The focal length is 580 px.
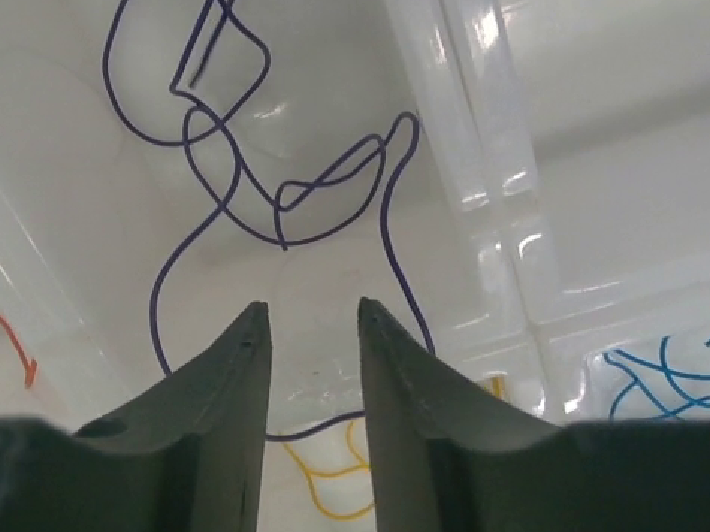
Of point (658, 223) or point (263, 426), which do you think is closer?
point (263, 426)

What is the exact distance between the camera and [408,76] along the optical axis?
124mm

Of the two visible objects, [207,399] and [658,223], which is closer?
[207,399]

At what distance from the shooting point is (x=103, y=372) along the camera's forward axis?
160 mm

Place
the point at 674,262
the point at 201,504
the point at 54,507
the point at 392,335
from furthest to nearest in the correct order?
1. the point at 674,262
2. the point at 392,335
3. the point at 201,504
4. the point at 54,507

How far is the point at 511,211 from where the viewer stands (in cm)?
13.8

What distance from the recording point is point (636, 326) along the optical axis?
152 mm

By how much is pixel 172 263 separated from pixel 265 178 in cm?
4.7

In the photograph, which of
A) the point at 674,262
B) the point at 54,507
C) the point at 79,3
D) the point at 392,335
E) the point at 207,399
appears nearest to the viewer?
the point at 54,507

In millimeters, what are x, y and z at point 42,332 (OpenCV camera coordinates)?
(-84, 18, 153)

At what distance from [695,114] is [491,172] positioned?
11.0 cm

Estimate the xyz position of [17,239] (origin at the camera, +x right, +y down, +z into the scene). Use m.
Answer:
(-0.085, -0.007, 0.141)

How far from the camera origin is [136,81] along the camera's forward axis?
0.195 meters

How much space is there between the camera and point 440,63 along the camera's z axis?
122mm

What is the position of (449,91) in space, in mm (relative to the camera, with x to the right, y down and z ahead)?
(20, -37, 125)

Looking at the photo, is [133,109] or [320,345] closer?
[320,345]

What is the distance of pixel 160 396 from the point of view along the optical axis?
0.279ft

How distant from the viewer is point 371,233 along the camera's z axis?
21.5cm

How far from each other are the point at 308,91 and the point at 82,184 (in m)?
0.080

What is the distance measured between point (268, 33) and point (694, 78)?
0.465 ft

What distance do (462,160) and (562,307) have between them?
0.048 metres

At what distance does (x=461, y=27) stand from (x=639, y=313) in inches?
3.32

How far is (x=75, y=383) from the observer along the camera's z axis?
16.1cm
